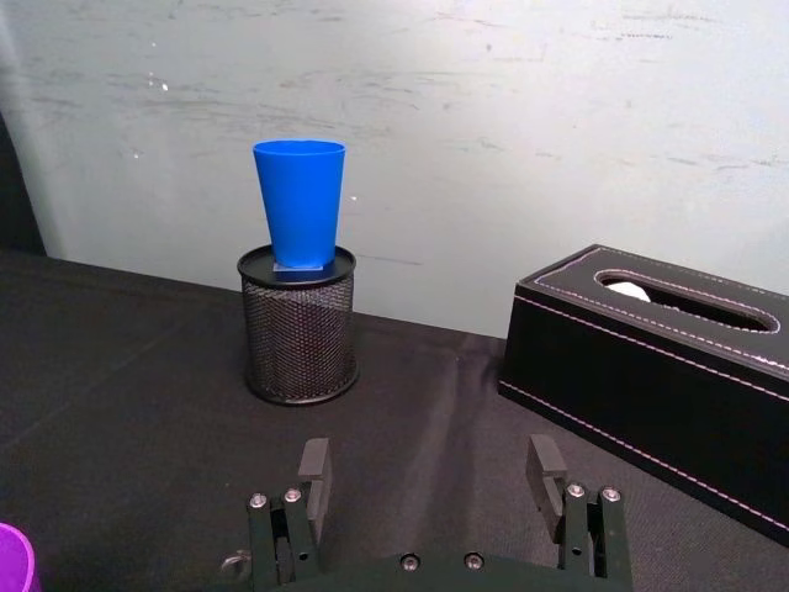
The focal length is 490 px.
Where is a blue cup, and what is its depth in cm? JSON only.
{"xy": [300, 172], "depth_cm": 30.9}
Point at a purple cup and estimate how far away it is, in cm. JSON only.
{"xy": [22, 566], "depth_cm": 16.9}
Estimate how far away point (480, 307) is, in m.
0.730
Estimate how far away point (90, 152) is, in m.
0.854
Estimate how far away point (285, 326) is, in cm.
32.8
